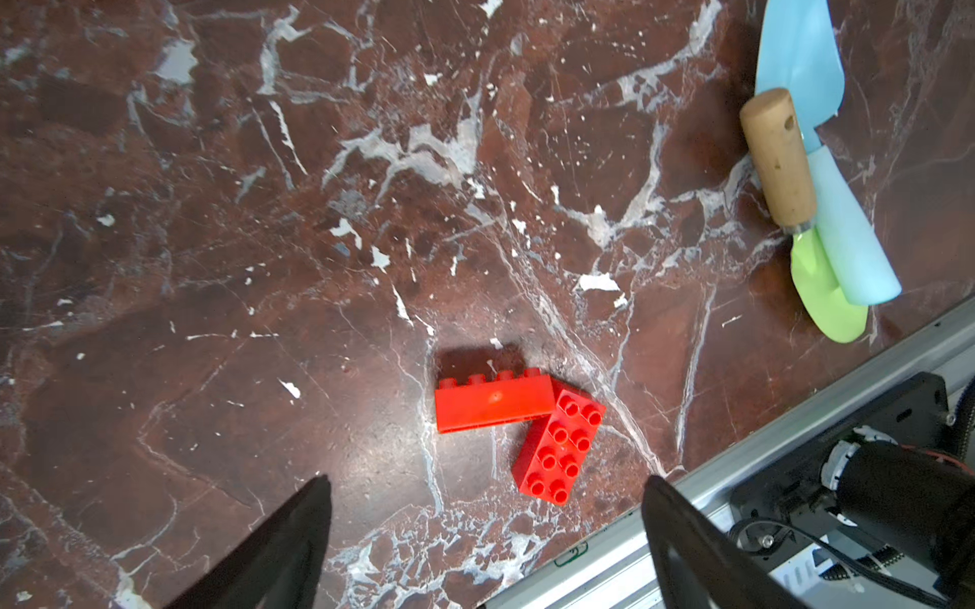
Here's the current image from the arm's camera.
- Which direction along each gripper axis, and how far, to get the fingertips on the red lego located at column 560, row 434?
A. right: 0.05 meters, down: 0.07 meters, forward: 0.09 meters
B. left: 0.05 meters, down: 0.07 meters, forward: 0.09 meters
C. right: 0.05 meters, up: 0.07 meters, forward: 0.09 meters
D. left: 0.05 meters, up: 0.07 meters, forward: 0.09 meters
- A.
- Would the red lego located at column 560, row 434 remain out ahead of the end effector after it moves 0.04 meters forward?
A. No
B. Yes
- B.
